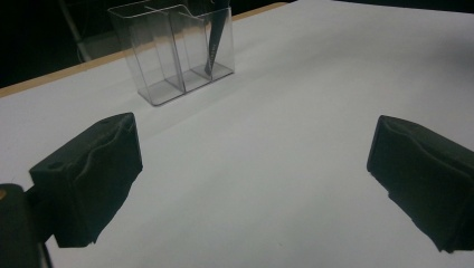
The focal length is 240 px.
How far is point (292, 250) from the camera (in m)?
0.151
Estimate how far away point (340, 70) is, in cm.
33.7
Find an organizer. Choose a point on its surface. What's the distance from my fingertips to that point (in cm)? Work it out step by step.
Where the fingertips would meet: pixel (258, 138), depth ≈ 11.2 cm
Organizer: pixel (163, 28), depth ≈ 25.1 cm
Forward = object depth - fingertip depth = 25.1 - 11.2 = 13.9 cm
Right of the fingertips ≈ -8.6 cm
Down from the fingertips ≈ -11.2 cm
Distance = sqrt(forward^2 + right^2 + down^2) = sqrt(13.9^2 + (-8.6)^2 + (-11.2)^2) = 19.8 cm
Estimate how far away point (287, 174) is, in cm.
19.9
